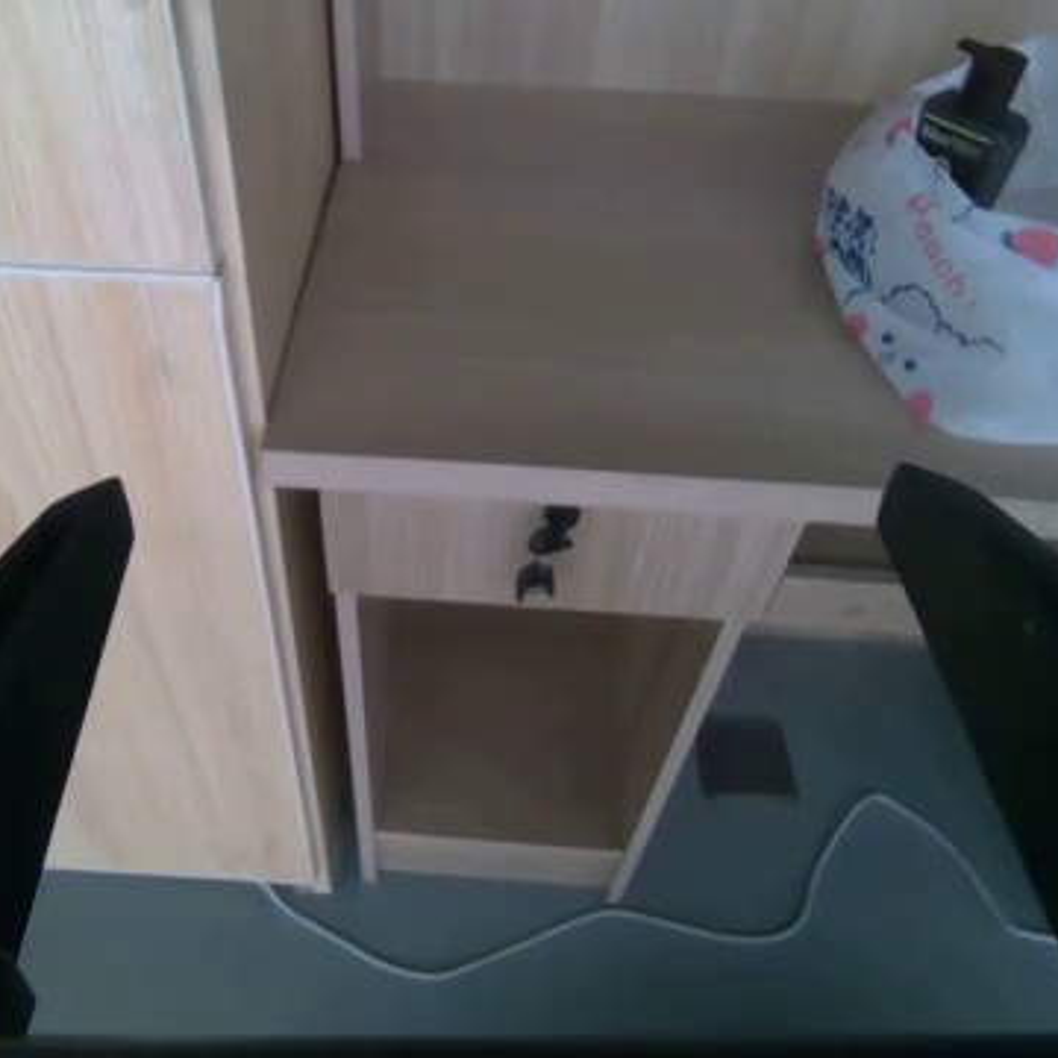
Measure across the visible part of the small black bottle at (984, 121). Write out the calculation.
Actual size ≈ 5.8 cm
Edges: (934, 96), (1024, 141)
Apparent size = sqrt((1024 - 934)^2 + (141 - 96)^2) = 101 px
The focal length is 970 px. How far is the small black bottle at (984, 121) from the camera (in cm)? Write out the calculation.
Depth = focal length * actual size / apparent size = 970 * 5.8 / 101 = 55.7 cm
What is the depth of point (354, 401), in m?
0.541
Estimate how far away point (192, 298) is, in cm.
44.5
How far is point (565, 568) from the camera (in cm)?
58.4
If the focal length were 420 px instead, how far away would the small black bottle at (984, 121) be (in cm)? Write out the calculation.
Depth = focal length * actual size / apparent size = 420 * 5.8 / 101 = 24.1 cm
